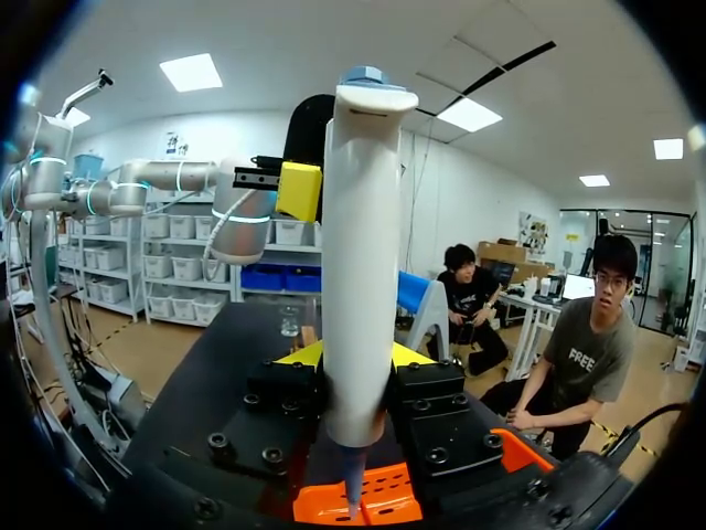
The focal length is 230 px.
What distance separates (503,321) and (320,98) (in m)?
3.512

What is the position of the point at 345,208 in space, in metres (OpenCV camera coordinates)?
(-0.004, -0.015, 0.070)

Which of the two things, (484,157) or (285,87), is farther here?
(484,157)

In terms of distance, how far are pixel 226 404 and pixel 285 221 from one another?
1893 millimetres

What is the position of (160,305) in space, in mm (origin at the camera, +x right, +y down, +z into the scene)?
(-2073, 490, 1763)

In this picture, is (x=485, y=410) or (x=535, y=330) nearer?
(x=485, y=410)

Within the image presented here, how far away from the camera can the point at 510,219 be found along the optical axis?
353.9 cm

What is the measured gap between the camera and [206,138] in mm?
2180

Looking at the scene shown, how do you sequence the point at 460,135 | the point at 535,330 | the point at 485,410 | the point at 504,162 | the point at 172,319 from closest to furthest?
1. the point at 485,410
2. the point at 535,330
3. the point at 172,319
4. the point at 460,135
5. the point at 504,162

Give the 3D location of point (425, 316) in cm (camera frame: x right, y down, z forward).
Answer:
(12.0, 10.2, 39.2)

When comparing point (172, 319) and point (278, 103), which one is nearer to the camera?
point (172, 319)

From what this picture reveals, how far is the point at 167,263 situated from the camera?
1851 millimetres

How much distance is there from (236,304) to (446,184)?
3.113 meters

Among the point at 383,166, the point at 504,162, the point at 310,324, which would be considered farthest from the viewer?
the point at 504,162

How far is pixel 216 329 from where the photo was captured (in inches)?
25.95

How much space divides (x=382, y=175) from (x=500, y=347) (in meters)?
2.082

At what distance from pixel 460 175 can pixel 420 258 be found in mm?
1465

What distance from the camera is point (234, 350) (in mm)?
559

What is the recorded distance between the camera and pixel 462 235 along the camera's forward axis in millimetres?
3274

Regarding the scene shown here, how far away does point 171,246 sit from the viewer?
7.039 feet

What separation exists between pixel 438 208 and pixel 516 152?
5.434 ft

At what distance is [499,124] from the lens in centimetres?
210.4

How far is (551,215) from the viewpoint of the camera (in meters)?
3.948
